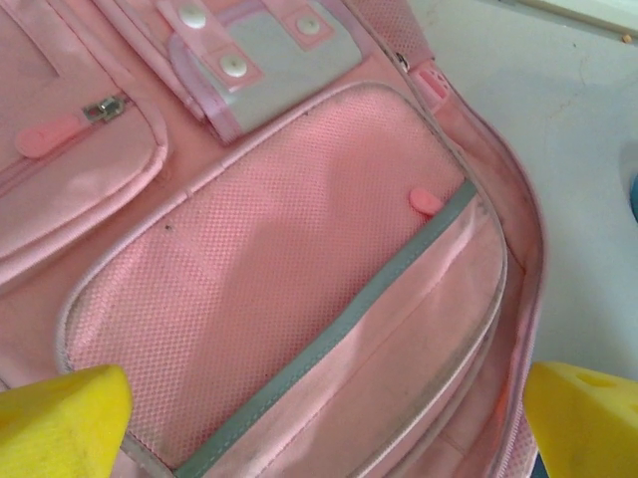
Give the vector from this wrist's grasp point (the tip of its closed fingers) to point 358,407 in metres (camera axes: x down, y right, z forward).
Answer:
(0.047, 0.017, 0.093)

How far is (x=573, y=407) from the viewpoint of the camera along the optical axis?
0.077m

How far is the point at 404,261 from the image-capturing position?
8.10 inches

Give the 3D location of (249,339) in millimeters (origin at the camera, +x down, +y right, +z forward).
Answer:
(46, -32, 177)

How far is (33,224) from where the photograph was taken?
0.529 ft

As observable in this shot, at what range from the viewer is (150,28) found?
0.204 meters

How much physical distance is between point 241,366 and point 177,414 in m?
0.031

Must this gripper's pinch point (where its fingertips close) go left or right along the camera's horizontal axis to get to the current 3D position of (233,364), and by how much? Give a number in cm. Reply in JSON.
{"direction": "left", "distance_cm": 4.0}

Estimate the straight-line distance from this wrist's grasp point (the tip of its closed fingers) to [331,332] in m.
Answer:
0.092

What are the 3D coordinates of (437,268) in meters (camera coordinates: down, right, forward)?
(0.017, 0.063, 0.212)

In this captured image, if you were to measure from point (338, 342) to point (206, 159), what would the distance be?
0.110 metres

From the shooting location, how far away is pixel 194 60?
20.3cm

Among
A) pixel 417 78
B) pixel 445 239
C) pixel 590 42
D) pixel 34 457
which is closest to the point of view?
pixel 34 457

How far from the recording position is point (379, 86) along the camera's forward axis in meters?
0.229

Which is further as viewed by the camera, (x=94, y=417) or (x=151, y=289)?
(x=151, y=289)

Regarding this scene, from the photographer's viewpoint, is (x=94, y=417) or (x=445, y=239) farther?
(x=445, y=239)

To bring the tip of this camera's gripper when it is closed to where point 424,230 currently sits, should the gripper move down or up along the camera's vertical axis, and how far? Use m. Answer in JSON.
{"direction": "up", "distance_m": 0.038}

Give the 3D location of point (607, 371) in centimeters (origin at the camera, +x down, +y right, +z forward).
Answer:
(12.3, 26.2, 35.3)

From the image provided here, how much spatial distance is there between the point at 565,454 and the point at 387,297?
12.1 cm

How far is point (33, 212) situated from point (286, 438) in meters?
0.145

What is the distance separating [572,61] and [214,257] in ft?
1.672

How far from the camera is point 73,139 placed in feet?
0.586

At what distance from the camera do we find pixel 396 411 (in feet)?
0.626

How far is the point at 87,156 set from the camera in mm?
176

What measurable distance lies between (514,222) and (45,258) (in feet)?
0.858

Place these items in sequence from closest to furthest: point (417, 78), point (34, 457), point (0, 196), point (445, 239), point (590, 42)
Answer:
point (34, 457) < point (0, 196) < point (445, 239) < point (417, 78) < point (590, 42)

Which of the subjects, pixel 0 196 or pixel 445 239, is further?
pixel 445 239
